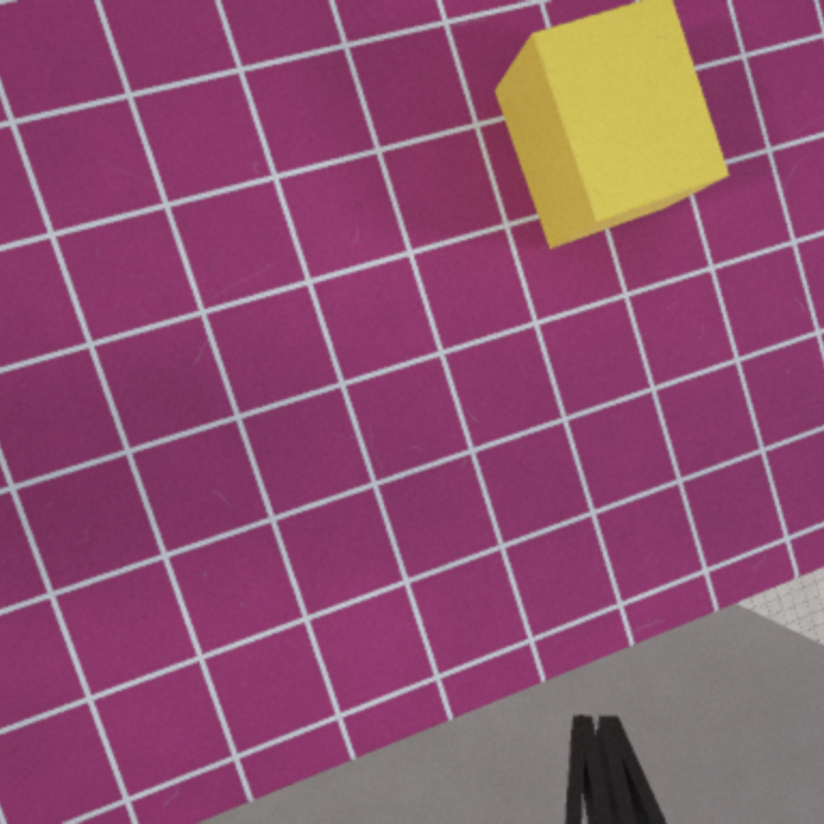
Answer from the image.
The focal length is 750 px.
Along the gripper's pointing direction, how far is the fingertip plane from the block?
19 centimeters
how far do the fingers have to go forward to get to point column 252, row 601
14 centimeters
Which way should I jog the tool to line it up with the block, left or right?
right
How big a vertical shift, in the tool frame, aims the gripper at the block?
up 7 centimeters
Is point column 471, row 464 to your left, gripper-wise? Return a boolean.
true
